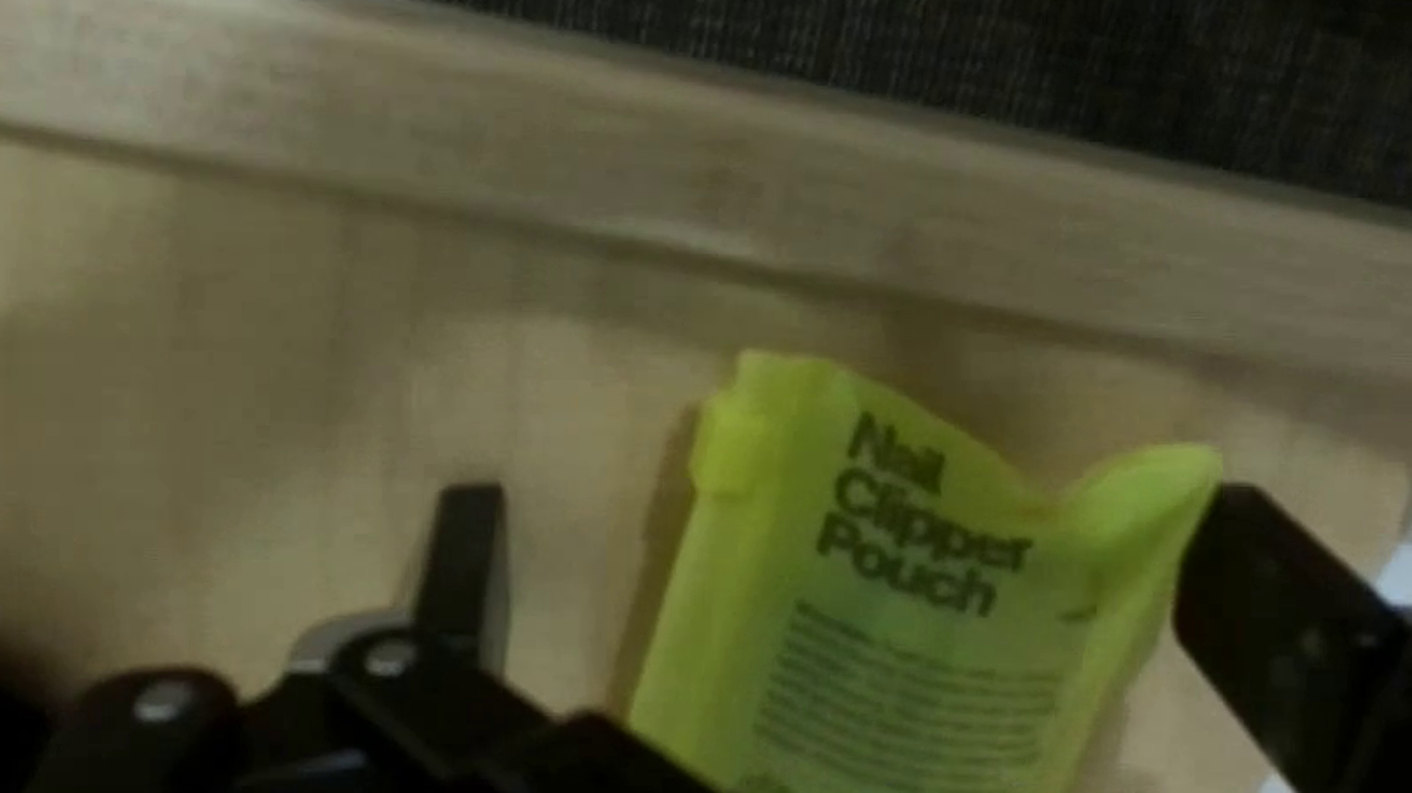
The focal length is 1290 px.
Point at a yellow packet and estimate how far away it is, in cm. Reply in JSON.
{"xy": [913, 611], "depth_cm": 14.2}
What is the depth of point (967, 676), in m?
0.144
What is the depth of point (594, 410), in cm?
14.8
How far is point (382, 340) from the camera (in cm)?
14.3
